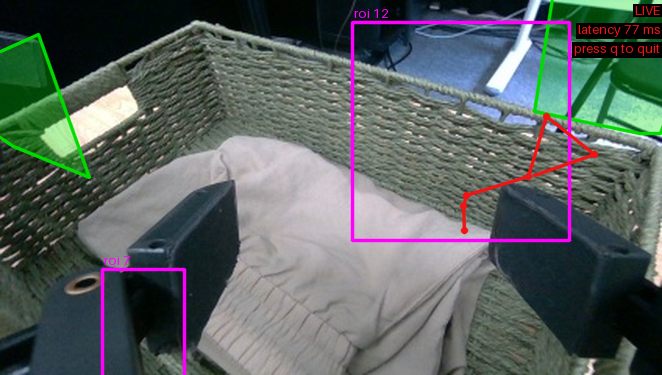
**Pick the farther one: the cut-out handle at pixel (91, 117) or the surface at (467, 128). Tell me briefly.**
I think the cut-out handle at pixel (91, 117).

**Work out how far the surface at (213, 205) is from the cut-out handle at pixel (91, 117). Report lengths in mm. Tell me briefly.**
It's about 482 mm.

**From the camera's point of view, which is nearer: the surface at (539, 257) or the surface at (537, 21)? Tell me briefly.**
The surface at (539, 257) is nearer.

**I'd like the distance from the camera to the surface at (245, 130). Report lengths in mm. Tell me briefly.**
Depth: 398 mm.

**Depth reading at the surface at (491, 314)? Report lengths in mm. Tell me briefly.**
Roughly 242 mm.

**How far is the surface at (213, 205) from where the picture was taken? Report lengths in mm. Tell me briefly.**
It's 80 mm away.

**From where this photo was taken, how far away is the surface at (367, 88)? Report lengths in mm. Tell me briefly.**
It's 262 mm away.

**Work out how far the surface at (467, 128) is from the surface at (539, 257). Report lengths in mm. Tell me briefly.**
Around 176 mm.

